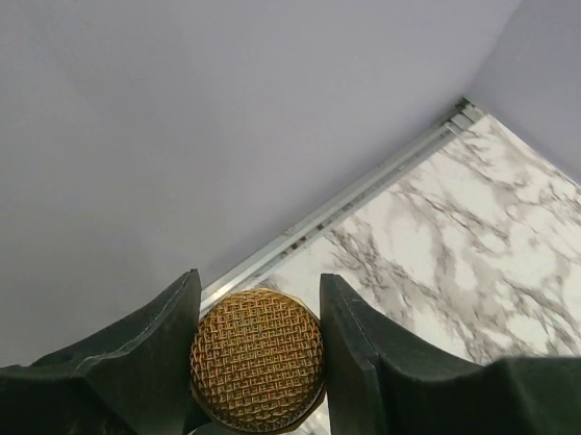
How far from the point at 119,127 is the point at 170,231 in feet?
0.475

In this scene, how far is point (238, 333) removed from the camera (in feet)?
0.396

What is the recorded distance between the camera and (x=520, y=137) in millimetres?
675

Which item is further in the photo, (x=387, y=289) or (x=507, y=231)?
(x=507, y=231)

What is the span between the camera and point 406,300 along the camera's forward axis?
0.528 meters

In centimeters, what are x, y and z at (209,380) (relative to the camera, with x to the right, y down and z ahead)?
(-2.3, 4.7, 11.5)

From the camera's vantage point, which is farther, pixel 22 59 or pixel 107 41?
pixel 107 41

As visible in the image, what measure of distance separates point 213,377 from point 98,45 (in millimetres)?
174

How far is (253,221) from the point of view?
0.485 meters

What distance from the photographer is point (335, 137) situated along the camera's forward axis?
47.7 centimetres

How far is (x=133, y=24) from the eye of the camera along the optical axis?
207mm

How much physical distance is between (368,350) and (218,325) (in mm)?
57

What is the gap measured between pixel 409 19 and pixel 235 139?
211 millimetres

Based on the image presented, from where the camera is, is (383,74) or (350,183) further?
(350,183)

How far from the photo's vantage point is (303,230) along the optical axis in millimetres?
577

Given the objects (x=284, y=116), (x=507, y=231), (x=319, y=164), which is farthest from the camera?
(x=507, y=231)

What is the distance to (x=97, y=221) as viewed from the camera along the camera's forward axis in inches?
11.70

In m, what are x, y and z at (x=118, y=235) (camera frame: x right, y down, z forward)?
(-0.140, 0.015, 0.327)

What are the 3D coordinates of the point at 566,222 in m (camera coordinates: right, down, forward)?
(0.408, 0.007, 0.604)

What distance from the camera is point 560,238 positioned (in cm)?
59.1

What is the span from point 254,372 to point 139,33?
18.3cm

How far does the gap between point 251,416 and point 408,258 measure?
474 millimetres

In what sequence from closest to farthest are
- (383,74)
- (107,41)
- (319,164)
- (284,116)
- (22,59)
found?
(22,59) → (107,41) → (284,116) → (383,74) → (319,164)
